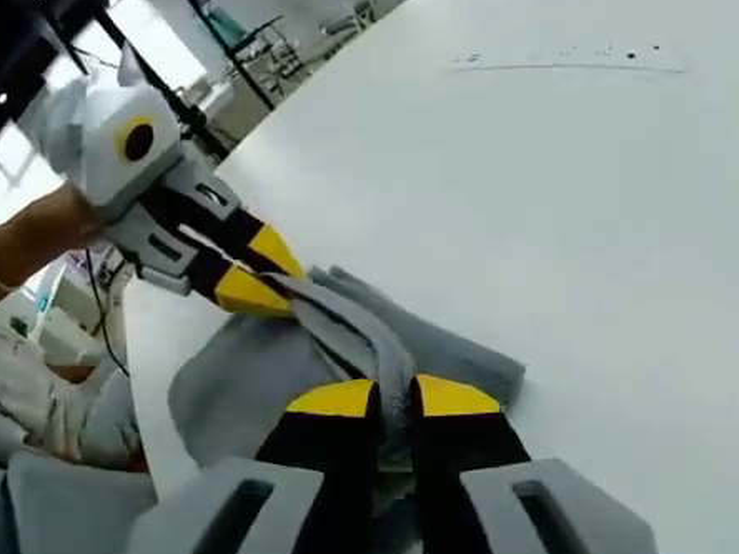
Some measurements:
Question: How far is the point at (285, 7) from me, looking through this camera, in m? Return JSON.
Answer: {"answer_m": 3.621}

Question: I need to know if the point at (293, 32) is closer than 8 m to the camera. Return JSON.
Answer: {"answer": true}

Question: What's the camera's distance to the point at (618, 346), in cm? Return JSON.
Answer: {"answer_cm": 13.8}

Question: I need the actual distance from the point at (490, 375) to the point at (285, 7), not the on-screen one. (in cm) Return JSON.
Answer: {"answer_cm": 516.5}

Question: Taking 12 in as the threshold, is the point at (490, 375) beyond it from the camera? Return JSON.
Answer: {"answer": false}

